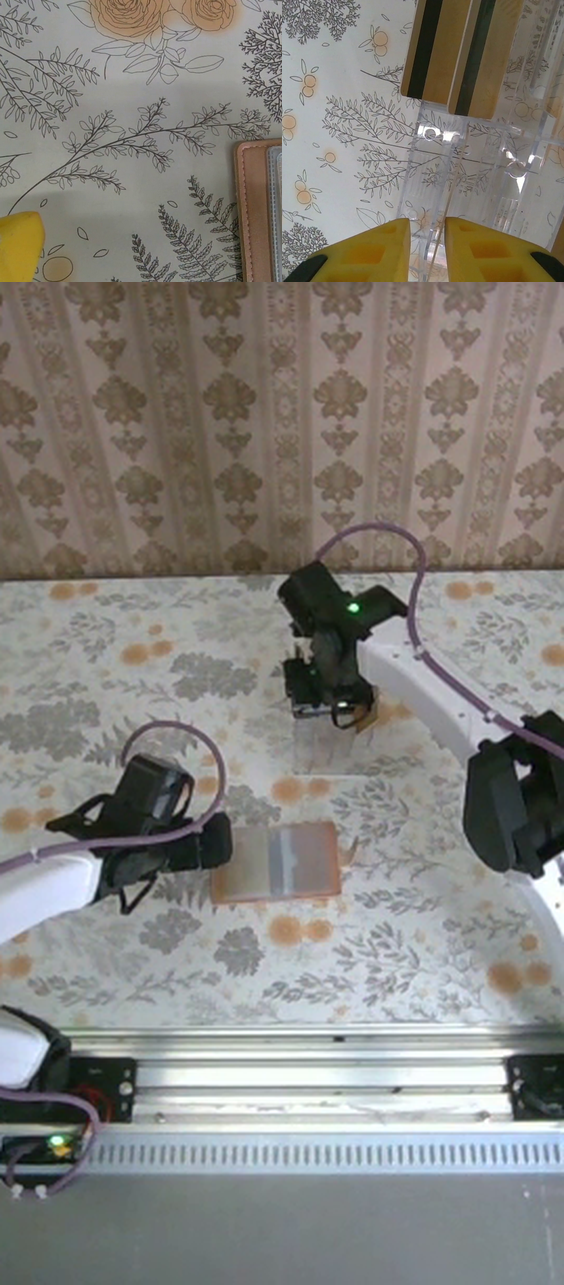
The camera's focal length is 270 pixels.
In 3D, how far are the fingertips from the reddish-brown wallet at [254, 220]?
A. 3.5 cm
B. 2.3 cm
C. 5.2 cm
D. 1.6 cm
C.
